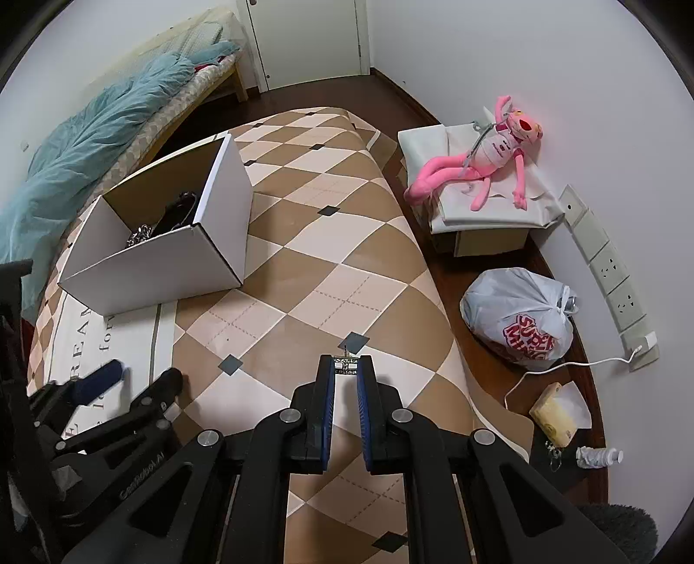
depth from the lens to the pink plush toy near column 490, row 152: 535 mm
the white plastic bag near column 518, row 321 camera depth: 441 mm
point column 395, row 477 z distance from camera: 111 mm
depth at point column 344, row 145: 271 mm
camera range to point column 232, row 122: 1372 mm
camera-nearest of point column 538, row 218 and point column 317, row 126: point column 317, row 126
